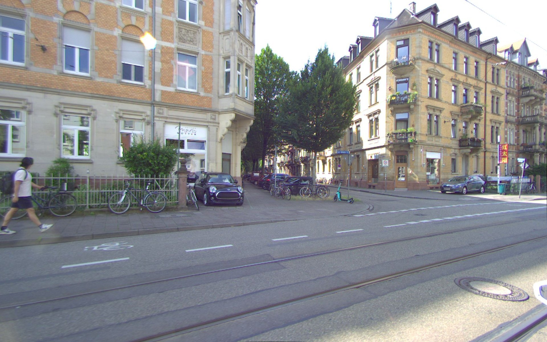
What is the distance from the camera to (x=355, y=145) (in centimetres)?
3560

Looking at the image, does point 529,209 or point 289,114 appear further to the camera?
point 289,114

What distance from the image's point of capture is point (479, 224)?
8320mm

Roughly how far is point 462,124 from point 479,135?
3.76m

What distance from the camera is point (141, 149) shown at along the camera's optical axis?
1177 centimetres

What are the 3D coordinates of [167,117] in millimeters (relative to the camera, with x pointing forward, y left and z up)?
(15743, 6050, 2995)

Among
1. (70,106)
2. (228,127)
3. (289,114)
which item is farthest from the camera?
(228,127)

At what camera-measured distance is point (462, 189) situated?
76.2ft

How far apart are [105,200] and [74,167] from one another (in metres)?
6.70

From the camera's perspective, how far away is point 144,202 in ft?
31.9

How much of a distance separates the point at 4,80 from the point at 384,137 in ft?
92.4

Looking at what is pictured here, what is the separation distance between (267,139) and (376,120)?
15544 mm

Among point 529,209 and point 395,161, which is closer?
point 529,209

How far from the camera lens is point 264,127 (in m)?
35.5

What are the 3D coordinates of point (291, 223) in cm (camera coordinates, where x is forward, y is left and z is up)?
(861, -48, -148)

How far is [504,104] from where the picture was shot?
37.7 meters

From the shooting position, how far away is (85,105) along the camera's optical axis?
13869 millimetres

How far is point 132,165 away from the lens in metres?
11.9

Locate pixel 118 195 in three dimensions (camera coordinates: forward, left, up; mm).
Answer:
(9588, 5386, -742)

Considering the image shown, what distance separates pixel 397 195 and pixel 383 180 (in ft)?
29.5

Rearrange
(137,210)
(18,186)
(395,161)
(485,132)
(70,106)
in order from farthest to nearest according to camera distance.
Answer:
(485,132) → (395,161) → (70,106) → (137,210) → (18,186)

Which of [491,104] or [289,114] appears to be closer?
[289,114]

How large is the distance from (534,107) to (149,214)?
55587mm
